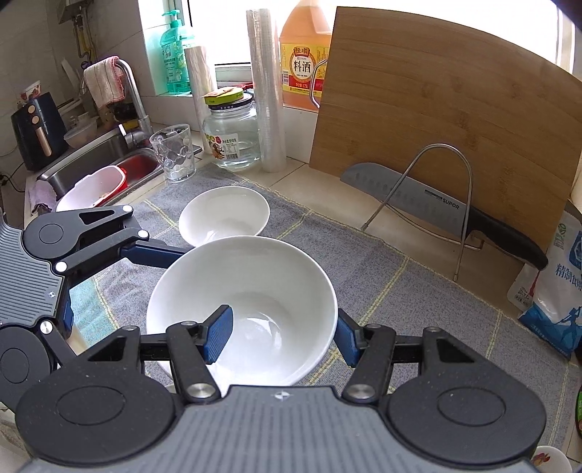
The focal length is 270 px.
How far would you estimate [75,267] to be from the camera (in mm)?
122

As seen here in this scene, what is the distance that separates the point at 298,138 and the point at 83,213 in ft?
1.351

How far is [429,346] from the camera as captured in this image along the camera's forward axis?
0.249 ft

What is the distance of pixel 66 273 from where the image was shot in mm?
116

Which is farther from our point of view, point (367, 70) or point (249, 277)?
point (367, 70)

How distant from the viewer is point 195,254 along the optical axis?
0.158m

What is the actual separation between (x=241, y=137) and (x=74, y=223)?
1.226ft

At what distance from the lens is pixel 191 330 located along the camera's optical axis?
0.095 metres

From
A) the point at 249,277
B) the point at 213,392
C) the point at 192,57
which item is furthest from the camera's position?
the point at 192,57

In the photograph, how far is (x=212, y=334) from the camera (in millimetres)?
102

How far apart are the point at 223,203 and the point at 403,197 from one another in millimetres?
237

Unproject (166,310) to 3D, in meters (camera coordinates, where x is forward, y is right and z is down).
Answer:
(0.140, -0.065, 0.035)

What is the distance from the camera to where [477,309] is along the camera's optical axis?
257mm

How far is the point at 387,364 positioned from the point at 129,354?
77mm

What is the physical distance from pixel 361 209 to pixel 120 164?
63.8cm

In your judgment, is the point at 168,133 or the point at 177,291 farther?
the point at 168,133

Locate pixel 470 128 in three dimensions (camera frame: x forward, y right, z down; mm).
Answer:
(231, 217, -139)

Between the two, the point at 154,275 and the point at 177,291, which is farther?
the point at 154,275

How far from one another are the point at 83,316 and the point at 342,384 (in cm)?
33.1

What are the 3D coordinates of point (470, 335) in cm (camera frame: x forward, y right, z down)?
(23.7, 21.2, 9.6)

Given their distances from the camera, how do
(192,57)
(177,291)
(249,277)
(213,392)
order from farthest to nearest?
1. (192,57)
2. (249,277)
3. (177,291)
4. (213,392)

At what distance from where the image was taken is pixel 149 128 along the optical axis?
0.634 m

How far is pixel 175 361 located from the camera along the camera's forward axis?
6.8 centimetres
